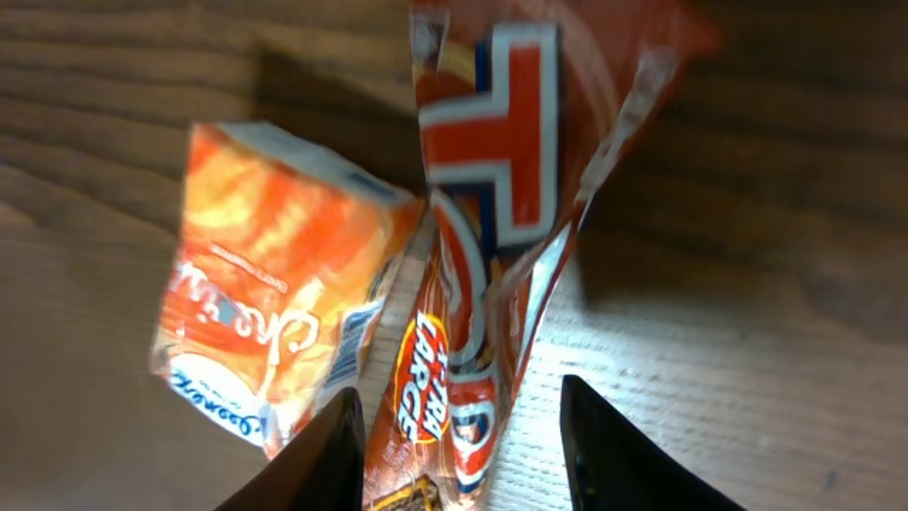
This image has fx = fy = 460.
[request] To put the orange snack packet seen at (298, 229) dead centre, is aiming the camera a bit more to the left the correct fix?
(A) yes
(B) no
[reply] A
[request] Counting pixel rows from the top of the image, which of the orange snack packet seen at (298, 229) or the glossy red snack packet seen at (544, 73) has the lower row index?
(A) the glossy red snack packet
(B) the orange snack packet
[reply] A
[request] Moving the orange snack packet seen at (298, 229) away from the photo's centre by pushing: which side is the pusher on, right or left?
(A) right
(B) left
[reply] A
